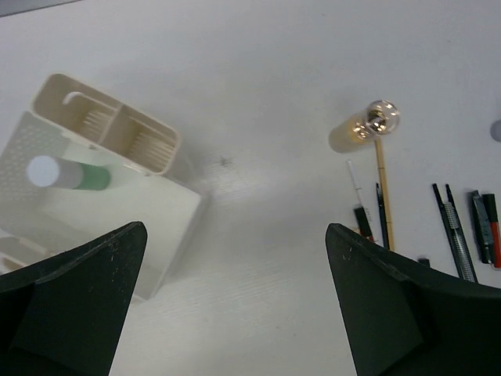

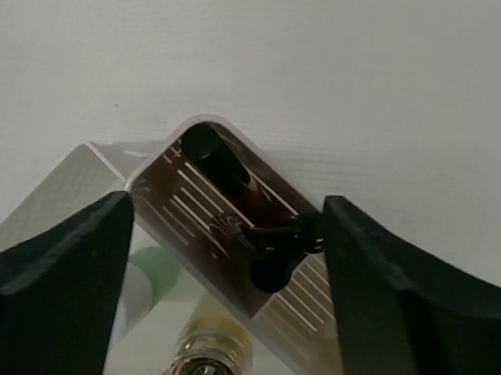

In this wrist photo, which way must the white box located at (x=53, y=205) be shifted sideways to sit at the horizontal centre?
right
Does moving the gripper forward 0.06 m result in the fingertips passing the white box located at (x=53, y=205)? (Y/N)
Y
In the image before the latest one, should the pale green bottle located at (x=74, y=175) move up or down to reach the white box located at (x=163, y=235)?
down
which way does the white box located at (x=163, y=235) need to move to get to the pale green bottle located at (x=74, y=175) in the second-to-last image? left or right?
left
